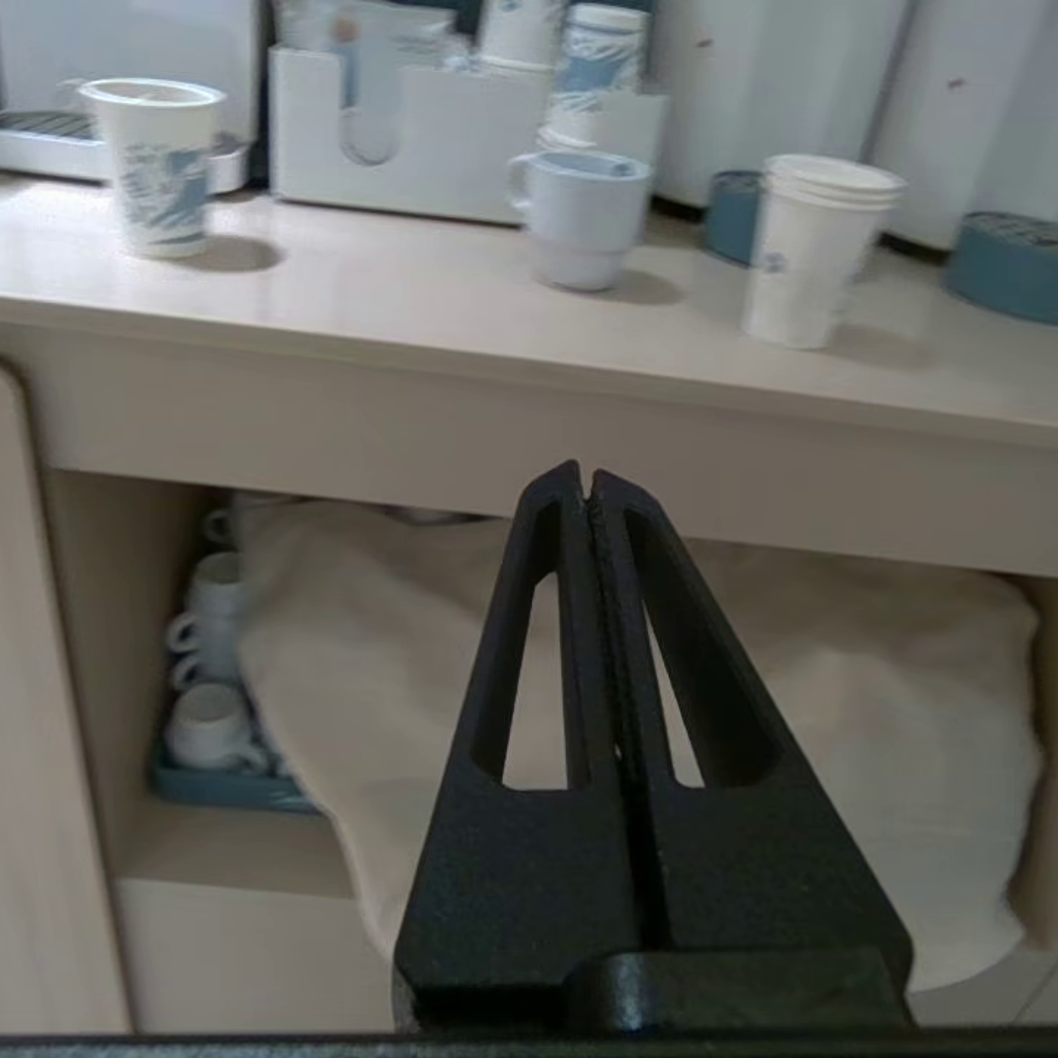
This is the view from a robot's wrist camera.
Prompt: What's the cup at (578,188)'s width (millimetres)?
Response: Somewhere near 74 millimetres.

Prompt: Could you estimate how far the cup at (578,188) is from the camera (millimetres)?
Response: It's 585 millimetres away.

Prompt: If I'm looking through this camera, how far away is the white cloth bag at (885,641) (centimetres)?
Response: Somewhere near 81.3 centimetres.

